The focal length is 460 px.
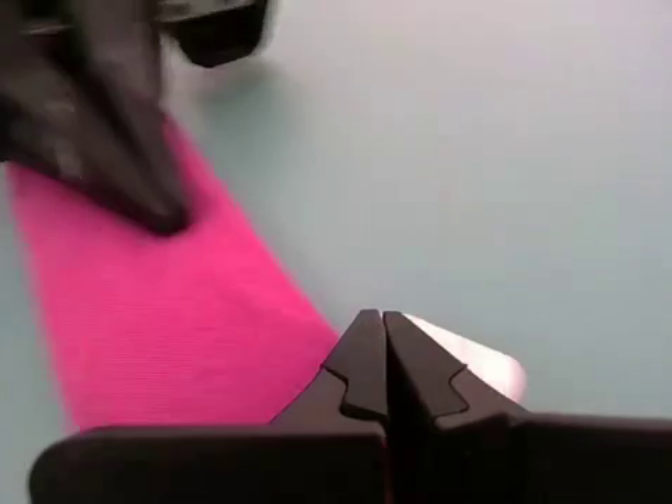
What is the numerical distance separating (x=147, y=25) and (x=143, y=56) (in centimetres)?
1.4

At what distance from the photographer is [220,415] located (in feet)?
0.392

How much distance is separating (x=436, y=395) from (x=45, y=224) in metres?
0.155

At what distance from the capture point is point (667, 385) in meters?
0.131

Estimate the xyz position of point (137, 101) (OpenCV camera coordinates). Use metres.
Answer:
(-0.068, -0.051, 0.153)

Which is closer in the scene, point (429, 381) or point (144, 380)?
point (429, 381)

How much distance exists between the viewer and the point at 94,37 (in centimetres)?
14.8

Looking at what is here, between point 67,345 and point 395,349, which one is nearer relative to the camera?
point 395,349

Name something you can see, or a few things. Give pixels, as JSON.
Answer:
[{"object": "tag", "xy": [482, 370]}]

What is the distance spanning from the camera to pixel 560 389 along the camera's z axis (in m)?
0.131

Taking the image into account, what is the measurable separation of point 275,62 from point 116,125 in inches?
4.41

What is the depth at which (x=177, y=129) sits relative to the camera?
20.5cm

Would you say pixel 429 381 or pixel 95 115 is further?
pixel 95 115

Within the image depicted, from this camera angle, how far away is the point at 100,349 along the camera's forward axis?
132 mm

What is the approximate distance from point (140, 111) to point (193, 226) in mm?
43

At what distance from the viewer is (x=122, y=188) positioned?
0.147 meters

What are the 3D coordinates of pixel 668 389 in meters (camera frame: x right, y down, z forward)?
(0.096, 0.040, 0.131)

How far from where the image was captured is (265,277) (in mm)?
147
